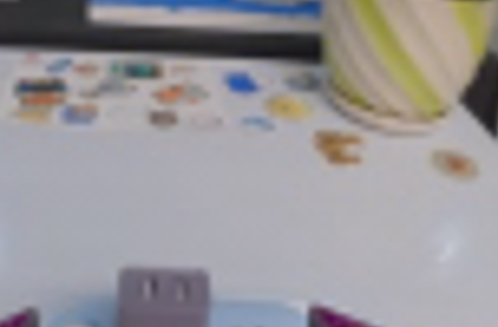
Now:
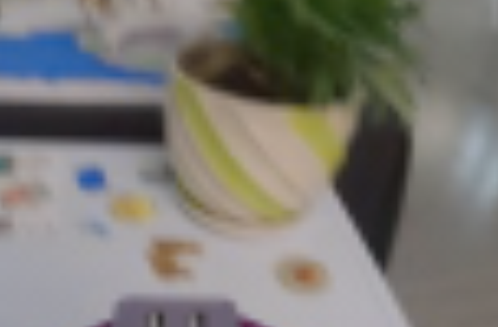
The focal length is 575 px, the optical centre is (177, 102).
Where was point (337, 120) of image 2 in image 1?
[488, 15]
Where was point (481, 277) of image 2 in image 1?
out of view
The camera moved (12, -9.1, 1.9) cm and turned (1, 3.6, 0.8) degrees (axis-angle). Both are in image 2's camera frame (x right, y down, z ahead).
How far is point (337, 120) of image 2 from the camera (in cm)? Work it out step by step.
In image 1: (488, 15)
Lens distortion: too large to triangulate
Depth ≈ 46.7 cm
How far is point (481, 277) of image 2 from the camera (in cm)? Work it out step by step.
In image 1: out of view, so can't triangulate
Depth ≈ 170.4 cm
